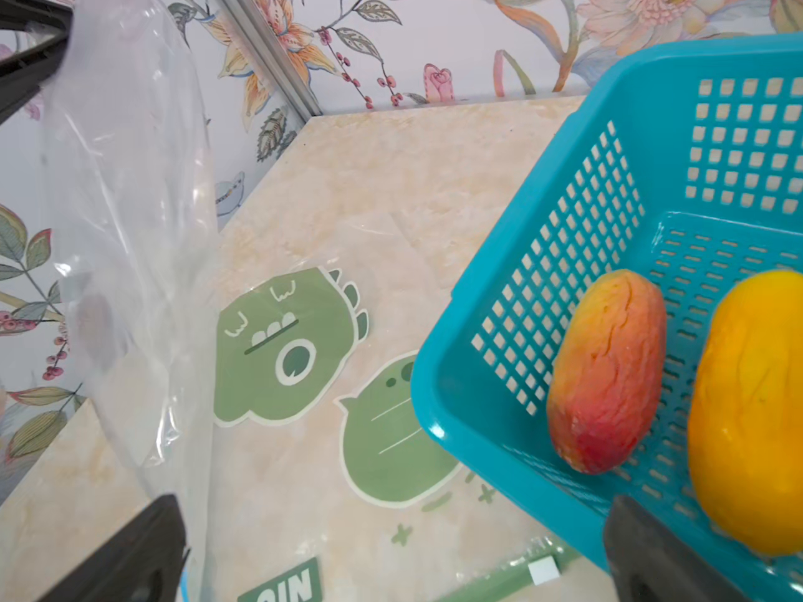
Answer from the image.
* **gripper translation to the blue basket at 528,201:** right: 7.1 cm, up: 2.2 cm, forward: 17.1 cm
